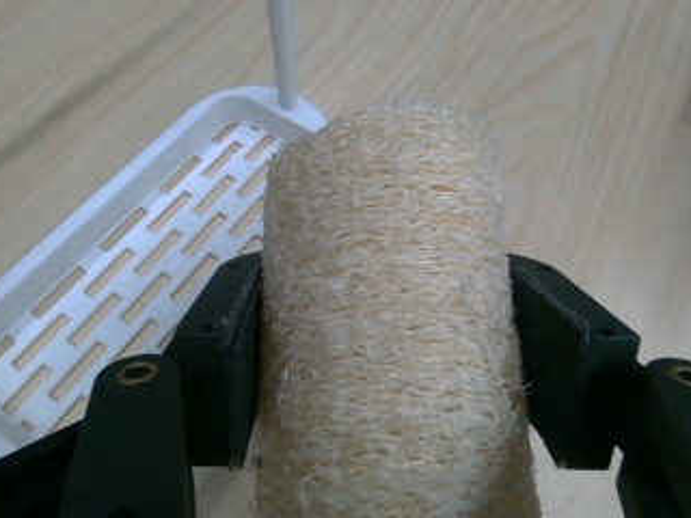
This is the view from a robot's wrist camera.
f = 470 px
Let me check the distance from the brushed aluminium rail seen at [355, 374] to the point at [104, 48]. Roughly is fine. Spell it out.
Brushed aluminium rail not visible.
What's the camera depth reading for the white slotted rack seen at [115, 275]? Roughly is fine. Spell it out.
Seventeen centimetres.
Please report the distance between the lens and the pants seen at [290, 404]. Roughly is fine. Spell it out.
Pants not visible.
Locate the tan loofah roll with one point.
[385, 314]
